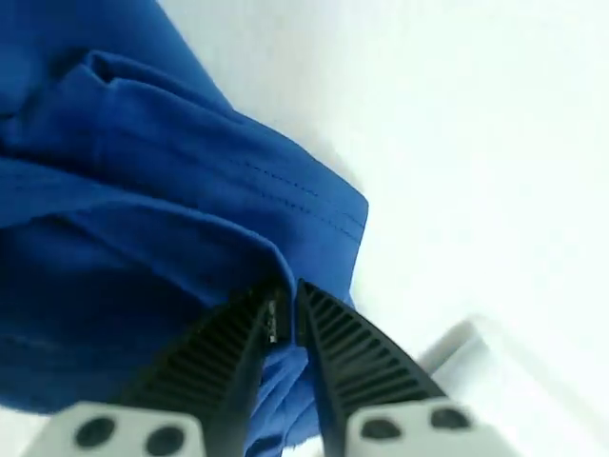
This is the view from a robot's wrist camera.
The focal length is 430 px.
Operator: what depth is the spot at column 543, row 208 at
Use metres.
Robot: Measured from the camera, the spot at column 543, row 208 is 0.175 metres away.
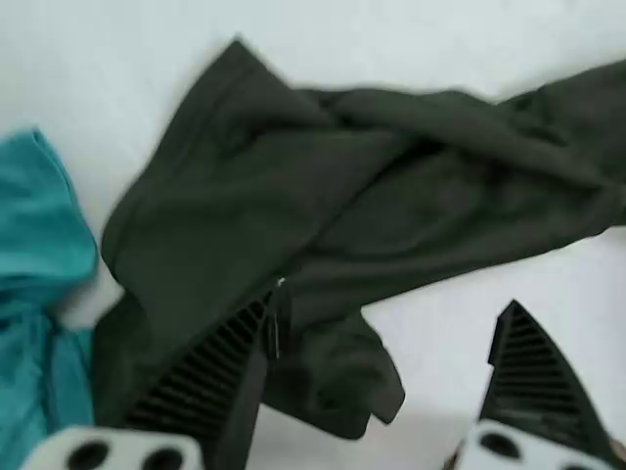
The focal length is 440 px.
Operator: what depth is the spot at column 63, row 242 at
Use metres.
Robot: Measured from the camera, the spot at column 63, row 242 is 0.256 metres away.
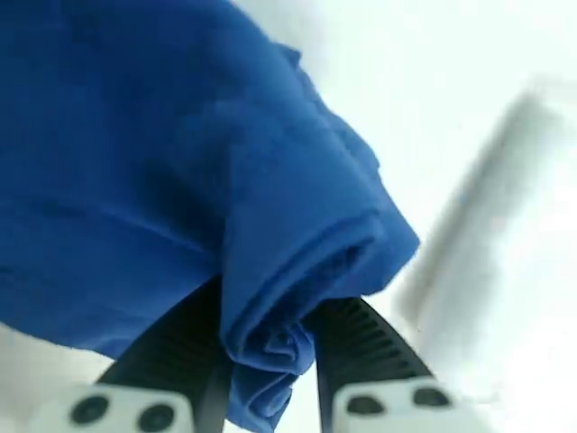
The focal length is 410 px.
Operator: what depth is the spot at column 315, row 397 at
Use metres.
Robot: Measured from the camera, the spot at column 315, row 397 is 0.206 metres away.
